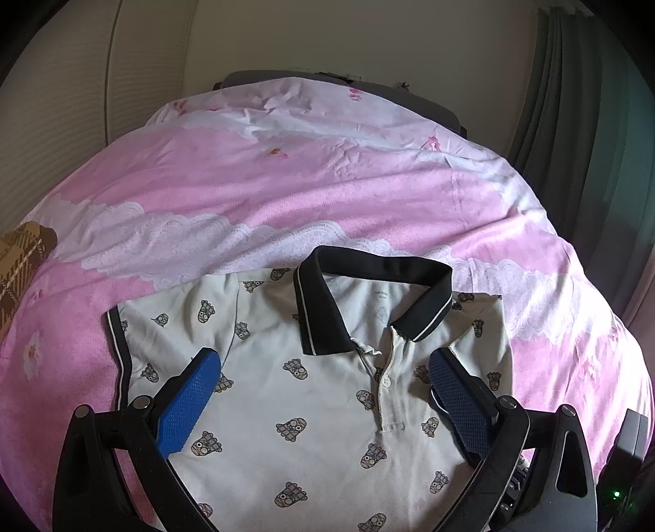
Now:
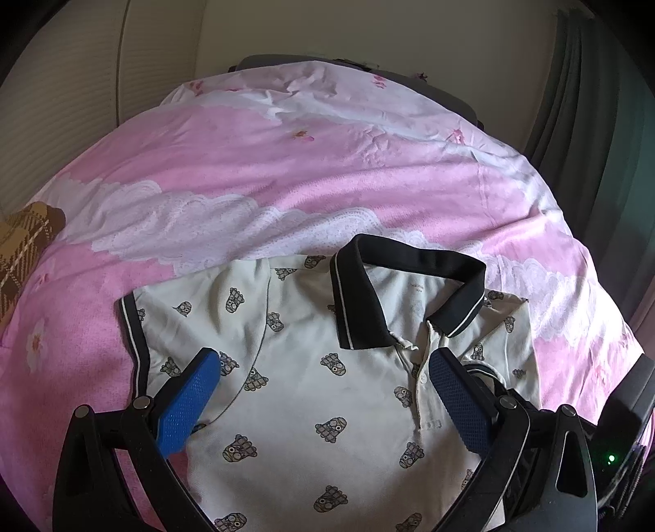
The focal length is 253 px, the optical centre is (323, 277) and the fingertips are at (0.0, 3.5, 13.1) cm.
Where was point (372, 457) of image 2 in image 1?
[332, 457]
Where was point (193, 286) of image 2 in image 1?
[170, 300]
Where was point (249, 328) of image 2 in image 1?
[219, 337]
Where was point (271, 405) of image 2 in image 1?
[235, 405]
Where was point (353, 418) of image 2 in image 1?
[313, 419]
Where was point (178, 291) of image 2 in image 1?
[157, 305]
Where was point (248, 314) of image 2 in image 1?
[219, 324]
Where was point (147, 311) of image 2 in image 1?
[130, 322]
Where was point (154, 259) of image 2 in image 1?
[137, 275]
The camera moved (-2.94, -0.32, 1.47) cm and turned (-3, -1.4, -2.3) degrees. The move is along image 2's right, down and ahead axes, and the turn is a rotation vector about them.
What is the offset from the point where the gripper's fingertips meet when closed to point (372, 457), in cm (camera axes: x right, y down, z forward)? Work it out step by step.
Same point in image 1: (332, 457)
Lens distortion: too large to triangulate
Estimated depth ~ 14.2 cm
Right of the camera ~ 3.5 cm
Down from the camera ~ 12.7 cm
From the fingertips = (right, down, depth) - fingertips = (3.5, 12.7, 14.2) - (0.0, 3.5, 13.1) = (3.5, 9.2, 1.1) cm
Between the fingers? no
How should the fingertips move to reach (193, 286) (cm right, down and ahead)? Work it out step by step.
Same point in image 1: (170, 300)
Lens distortion: too large to triangulate
Estimated depth ~ 20.7 cm
Right of the camera ~ -11.7 cm
Down from the camera ~ 0.8 cm
From the fingertips = (right, down, depth) - fingertips = (-11.7, 0.8, 20.7) - (0.0, 3.5, 13.1) = (-11.7, -2.7, 7.6) cm
Between the fingers? no
